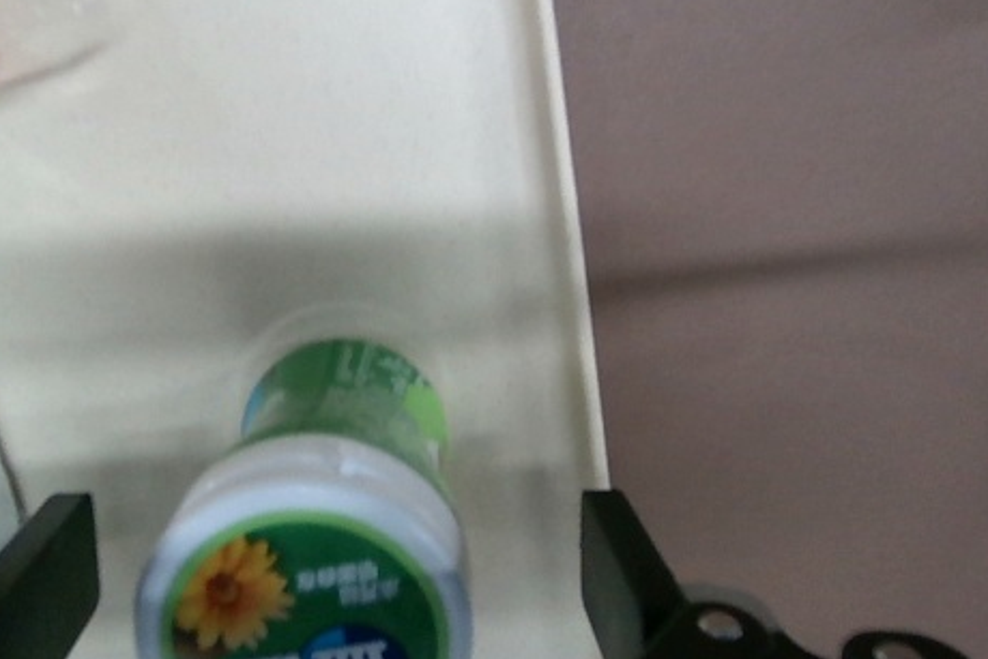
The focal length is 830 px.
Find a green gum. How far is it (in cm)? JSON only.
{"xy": [314, 561], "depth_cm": 12.9}
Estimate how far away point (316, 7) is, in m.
0.196
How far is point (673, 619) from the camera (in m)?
0.097
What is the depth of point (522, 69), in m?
0.196
